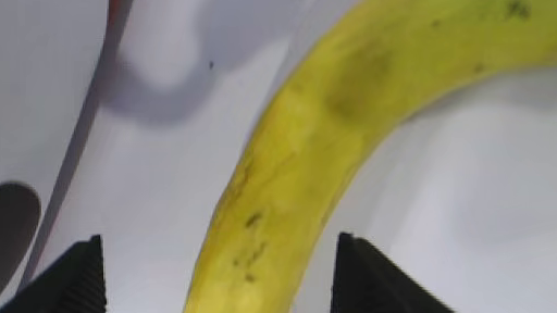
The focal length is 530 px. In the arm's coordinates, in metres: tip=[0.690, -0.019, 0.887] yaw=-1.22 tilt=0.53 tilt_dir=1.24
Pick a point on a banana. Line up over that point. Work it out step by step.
Banana: at (306, 193)
Going straight down, the gripper lands at: (256, 245)
Offset right in the image: about 0.013 m
Offset up in the image: about 0.014 m
Image right, in the arm's axes = (cos(yaw), sin(yaw)) = (cos(-1.22), sin(-1.22)) = (0.344, -0.939)
Image up, in the arm's axes = (-sin(yaw), cos(yaw)) = (0.939, 0.344)
Move = offset right * image right + offset up * image up = 0.013 * (0.344, -0.939) + 0.014 * (0.939, 0.344) = (0.018, -0.007) m
New position = tip + move = (0.690, -0.019) + (0.018, -0.007) = (0.708, -0.026) m
Distance to move = sqrt(0.018^2 + (-0.007)^2) = 0.019 m
Lined up already (within 0.02 m)? 0.019 < 0.02, so yes
